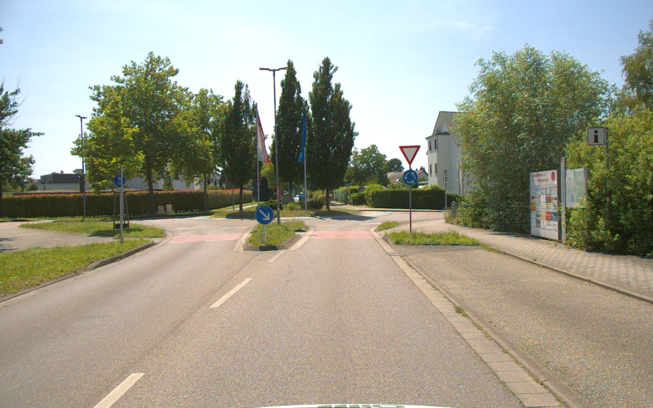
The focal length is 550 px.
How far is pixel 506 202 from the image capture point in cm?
2230

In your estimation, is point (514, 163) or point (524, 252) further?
point (514, 163)

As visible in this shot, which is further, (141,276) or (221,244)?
(221,244)

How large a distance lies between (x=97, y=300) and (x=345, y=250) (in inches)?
339

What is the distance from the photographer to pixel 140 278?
11570mm

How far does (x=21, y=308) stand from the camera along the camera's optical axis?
8597 mm

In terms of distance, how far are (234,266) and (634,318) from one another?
837 cm

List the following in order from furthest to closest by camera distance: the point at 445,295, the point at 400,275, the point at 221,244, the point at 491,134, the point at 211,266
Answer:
the point at 491,134 > the point at 221,244 > the point at 211,266 > the point at 400,275 > the point at 445,295

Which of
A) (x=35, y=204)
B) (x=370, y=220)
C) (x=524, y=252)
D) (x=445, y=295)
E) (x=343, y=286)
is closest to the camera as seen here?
(x=445, y=295)

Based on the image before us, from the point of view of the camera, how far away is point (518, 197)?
2162cm

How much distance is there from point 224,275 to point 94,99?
153 ft

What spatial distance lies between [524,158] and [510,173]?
69.4 inches

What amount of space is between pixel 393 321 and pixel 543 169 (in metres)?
15.1

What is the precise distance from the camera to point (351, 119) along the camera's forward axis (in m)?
43.0

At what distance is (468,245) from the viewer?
1692 cm

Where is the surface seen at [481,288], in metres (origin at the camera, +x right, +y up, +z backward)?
(2.56, -1.43, -9.37)

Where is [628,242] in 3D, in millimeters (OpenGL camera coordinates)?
(7196, -972, -13349)

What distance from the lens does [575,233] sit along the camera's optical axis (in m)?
14.9

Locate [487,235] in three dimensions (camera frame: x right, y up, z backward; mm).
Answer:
(5528, -1165, -19491)

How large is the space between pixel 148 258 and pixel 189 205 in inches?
2100

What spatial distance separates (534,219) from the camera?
61.6 ft

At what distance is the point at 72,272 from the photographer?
13037mm

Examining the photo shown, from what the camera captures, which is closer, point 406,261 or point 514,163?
point 406,261
